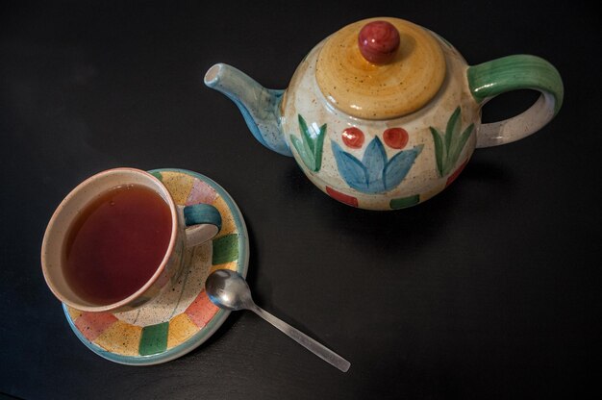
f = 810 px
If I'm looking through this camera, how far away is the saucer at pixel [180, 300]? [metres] 0.632 m
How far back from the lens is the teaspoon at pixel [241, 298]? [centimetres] 62.3 cm
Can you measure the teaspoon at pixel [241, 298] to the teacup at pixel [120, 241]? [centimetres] 10.3 cm
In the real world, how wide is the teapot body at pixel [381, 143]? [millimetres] 132 mm
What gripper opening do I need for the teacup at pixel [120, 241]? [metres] 0.102 m
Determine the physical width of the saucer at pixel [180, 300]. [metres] 0.151 m
